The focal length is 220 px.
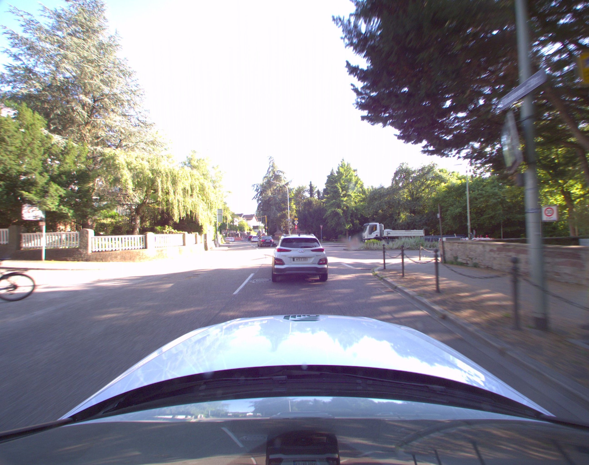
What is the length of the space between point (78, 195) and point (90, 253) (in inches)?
127

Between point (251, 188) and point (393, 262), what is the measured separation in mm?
57395

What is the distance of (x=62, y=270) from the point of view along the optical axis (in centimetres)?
953

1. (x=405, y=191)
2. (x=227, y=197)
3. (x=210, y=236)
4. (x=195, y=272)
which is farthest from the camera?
(x=227, y=197)

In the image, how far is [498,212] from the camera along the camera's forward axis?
2478 centimetres

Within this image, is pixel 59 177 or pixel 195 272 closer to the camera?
pixel 195 272

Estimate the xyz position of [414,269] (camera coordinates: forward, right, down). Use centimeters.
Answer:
(888, 467, 151)

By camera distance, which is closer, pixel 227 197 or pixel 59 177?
pixel 59 177

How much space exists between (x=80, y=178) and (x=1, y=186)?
9.38 ft

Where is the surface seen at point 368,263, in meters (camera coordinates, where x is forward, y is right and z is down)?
(11.66, 3.71, 1.71)

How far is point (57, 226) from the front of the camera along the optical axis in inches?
545

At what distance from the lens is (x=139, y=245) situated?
13481 mm

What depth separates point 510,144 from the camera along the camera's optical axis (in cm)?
317

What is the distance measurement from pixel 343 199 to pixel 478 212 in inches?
727

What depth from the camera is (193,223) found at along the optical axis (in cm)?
2124

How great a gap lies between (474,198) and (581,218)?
15.9m

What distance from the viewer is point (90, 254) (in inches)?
461

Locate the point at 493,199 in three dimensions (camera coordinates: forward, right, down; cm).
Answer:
(2464, 2177, -355)

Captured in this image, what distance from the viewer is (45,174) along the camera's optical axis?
12.0 metres

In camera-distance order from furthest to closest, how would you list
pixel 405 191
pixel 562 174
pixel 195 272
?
pixel 405 191 > pixel 195 272 > pixel 562 174

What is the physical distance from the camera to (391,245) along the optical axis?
69.3ft

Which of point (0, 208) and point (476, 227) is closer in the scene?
point (0, 208)

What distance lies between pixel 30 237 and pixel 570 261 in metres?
21.6
